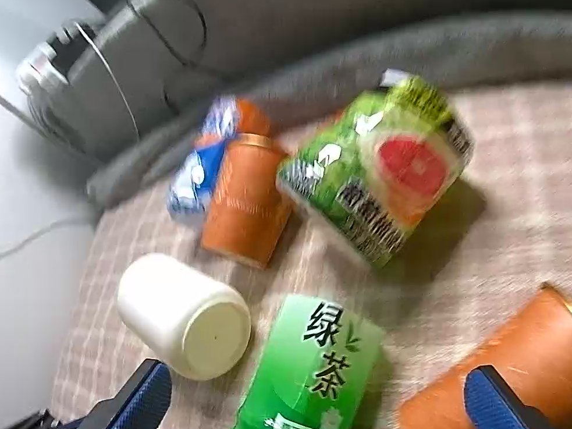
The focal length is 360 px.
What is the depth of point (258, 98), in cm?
31.9
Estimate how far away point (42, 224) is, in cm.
47.7
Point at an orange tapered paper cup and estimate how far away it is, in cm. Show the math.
Pixel: (248, 212)
Edge pixels: (235, 258), (270, 140)
Size in the image = √((270 - 235)² + (258 - 140)²) = 123 px
Real size ≈ 8.8 cm
Depth = focal length · real size / size in the image = 360 · 8.8 / 123 = 25.8 cm
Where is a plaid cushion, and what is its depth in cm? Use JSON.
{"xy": [565, 197], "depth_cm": 17.6}
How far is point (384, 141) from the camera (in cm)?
16.9
